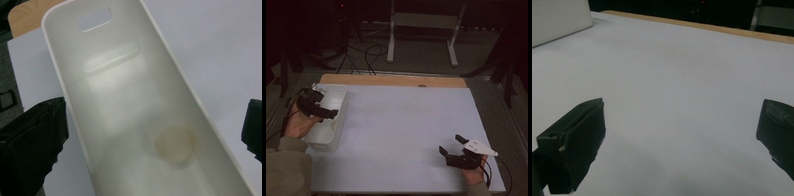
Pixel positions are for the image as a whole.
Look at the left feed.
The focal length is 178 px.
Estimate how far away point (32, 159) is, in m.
0.06
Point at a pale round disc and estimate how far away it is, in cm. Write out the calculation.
Location: (174, 143)
Edges: (167, 128), (180, 162)
Size in the image = √((180 - 167)² + (162 - 128)²) = 36 px
True size ≈ 4.3 cm
Distance from the camera = focal length × true size / size in the image = 178 × 4.3 / 36 = 21.3 cm
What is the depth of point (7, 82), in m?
1.06
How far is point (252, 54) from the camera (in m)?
0.24
